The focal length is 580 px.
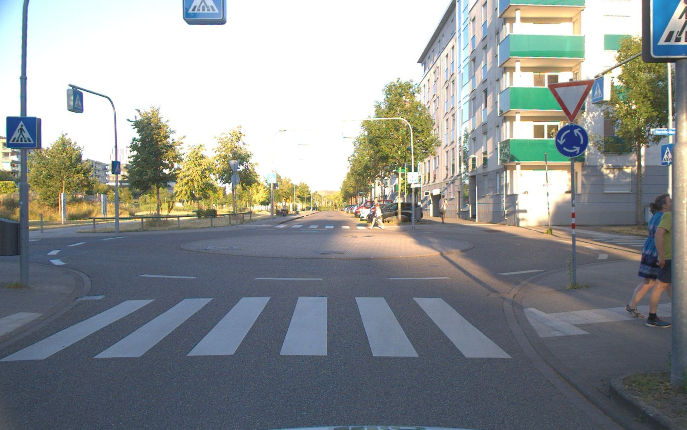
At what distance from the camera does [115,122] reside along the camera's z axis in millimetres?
27183

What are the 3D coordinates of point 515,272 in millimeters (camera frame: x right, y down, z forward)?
(4062, 1408, 14084)

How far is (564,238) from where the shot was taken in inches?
962

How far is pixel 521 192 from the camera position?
33.3m

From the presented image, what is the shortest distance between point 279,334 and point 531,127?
30.8 meters

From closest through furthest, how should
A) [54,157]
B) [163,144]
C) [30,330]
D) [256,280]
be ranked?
[30,330] < [256,280] < [163,144] < [54,157]

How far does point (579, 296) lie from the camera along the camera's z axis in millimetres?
9907

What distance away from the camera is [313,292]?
34.8 ft

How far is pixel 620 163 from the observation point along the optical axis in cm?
3374

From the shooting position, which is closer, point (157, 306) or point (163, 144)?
point (157, 306)

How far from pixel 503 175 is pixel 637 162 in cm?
764

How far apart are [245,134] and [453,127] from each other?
19.0 meters

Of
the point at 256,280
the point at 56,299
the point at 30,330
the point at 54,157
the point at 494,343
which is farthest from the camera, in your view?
the point at 54,157

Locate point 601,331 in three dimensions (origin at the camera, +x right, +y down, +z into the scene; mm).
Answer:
(3177, 1444, 7279)

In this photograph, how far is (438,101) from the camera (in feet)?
191

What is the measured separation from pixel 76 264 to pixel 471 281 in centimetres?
1062

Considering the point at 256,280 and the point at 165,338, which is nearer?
the point at 165,338

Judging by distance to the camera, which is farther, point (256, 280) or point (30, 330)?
point (256, 280)

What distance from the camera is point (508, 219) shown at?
34.8 meters

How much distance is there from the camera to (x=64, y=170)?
1871 inches

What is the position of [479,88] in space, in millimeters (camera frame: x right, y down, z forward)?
(9365, -8413, 41618)

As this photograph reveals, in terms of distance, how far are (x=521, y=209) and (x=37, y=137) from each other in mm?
27106

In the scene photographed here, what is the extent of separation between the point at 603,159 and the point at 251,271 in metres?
26.4
